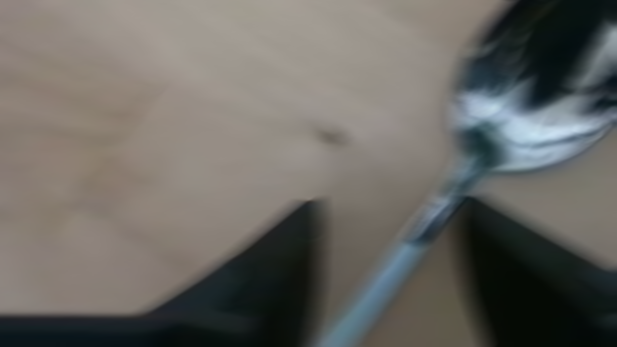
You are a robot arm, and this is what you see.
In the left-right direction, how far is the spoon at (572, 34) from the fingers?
Right 1.4 inches
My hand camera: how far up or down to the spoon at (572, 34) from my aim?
Up 1.6 inches
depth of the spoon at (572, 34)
~3.8 inches
